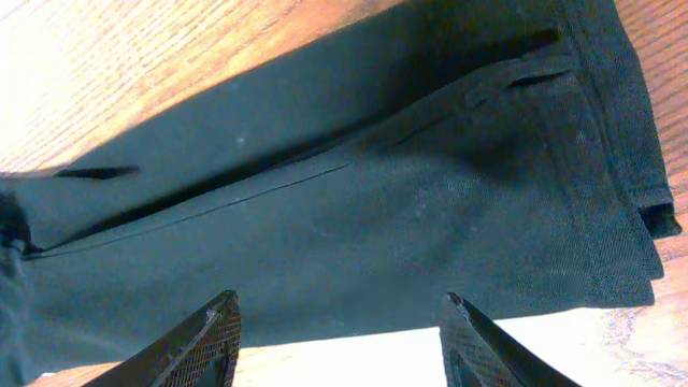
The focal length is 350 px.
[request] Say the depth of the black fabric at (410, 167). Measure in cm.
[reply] 18.9 cm.
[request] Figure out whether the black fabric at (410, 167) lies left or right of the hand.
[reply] Right.
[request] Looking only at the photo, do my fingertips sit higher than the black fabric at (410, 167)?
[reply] No.
